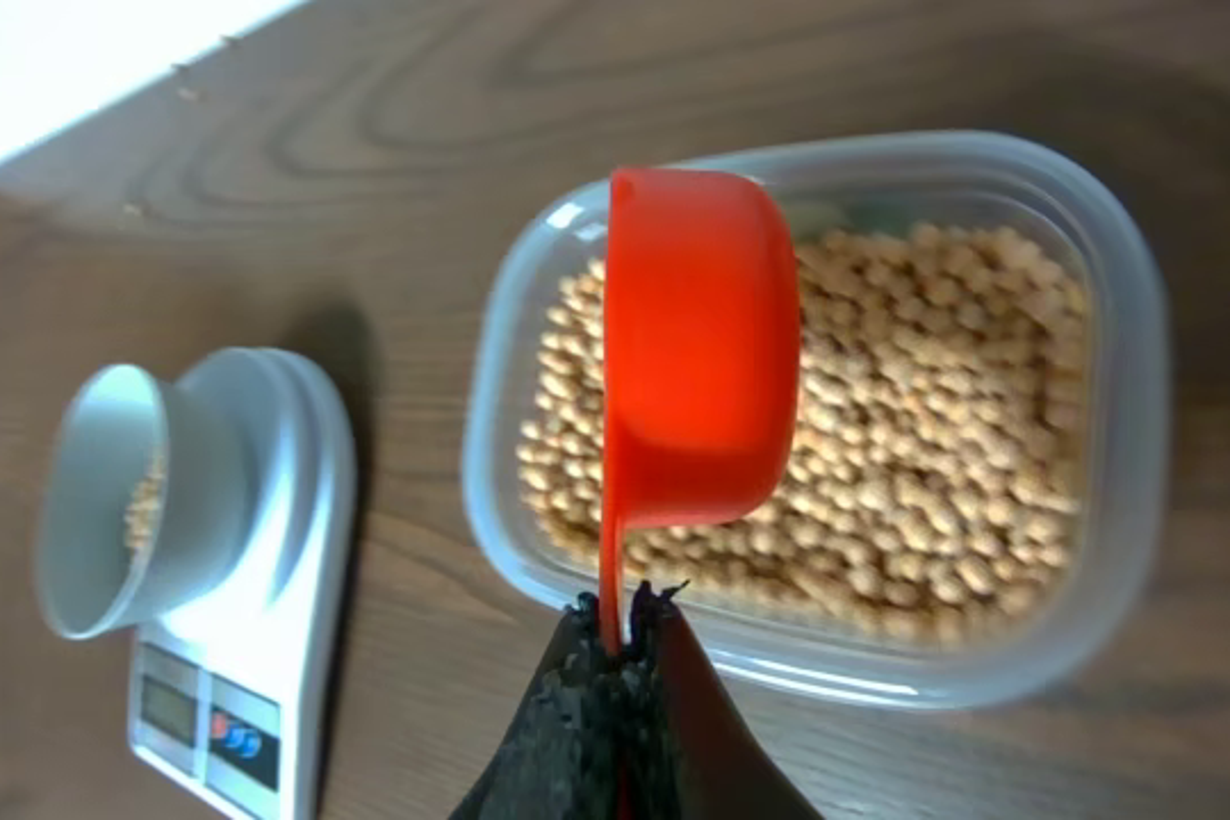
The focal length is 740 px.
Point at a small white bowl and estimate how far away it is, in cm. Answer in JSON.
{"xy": [135, 420], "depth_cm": 36.3}
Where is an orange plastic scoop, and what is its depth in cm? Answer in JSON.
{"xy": [702, 304], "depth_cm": 9.9}
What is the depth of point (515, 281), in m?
0.216
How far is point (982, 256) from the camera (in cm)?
16.5
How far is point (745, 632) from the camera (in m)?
0.168
